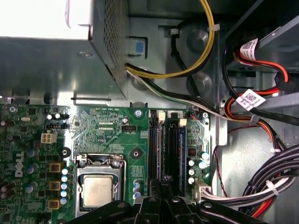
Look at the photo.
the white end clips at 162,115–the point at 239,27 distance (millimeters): 116
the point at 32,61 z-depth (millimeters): 83
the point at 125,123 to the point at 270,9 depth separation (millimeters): 61
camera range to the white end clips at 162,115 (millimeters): 193
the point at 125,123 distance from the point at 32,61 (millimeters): 123
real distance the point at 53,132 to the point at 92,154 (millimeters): 48
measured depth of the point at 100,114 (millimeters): 199
